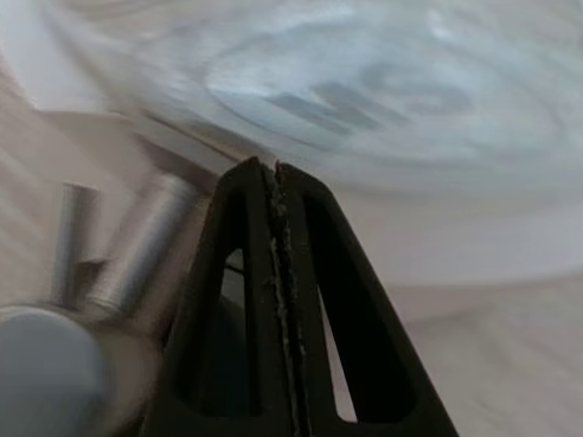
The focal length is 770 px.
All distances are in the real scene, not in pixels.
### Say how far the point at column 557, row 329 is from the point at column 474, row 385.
It's about 46 millimeters.

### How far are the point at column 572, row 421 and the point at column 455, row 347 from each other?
Somewhere around 60 millimeters.

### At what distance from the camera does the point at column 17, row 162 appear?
393 millimeters from the camera.

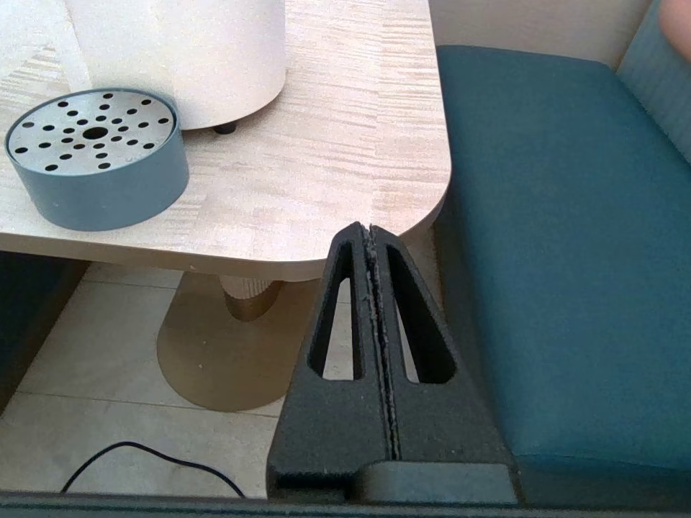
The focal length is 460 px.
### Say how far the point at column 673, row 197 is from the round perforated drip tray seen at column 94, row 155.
It's about 1000 millimeters.

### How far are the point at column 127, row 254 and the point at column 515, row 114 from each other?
Somewhere around 1012 millimeters.

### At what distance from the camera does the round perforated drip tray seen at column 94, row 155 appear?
309 millimeters from the camera.

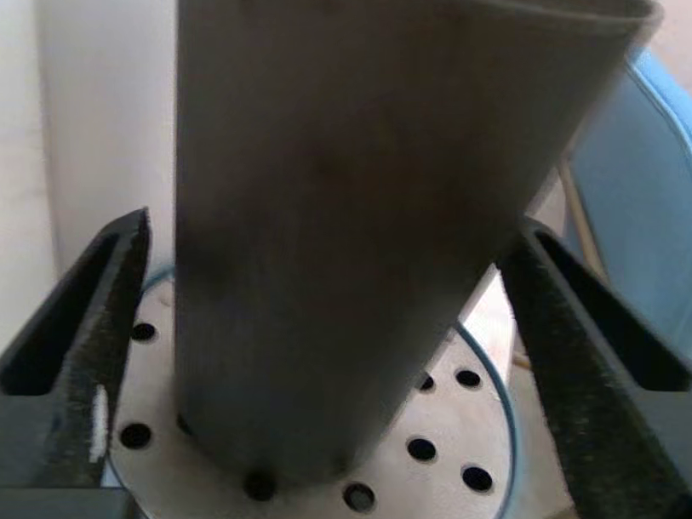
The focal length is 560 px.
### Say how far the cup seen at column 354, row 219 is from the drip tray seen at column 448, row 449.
It's about 106 millimeters.

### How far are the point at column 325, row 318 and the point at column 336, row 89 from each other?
Somewhere around 45 millimeters.

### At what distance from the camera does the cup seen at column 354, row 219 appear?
90 millimeters from the camera.

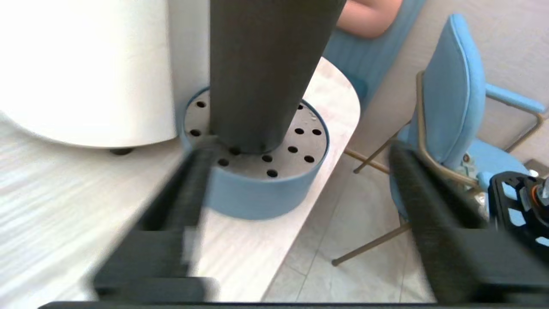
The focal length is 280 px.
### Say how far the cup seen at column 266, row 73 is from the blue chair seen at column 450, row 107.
It's about 581 millimeters.

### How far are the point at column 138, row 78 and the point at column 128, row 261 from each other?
Somewhere around 175 millimeters.

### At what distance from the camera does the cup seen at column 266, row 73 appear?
166 millimeters from the camera.

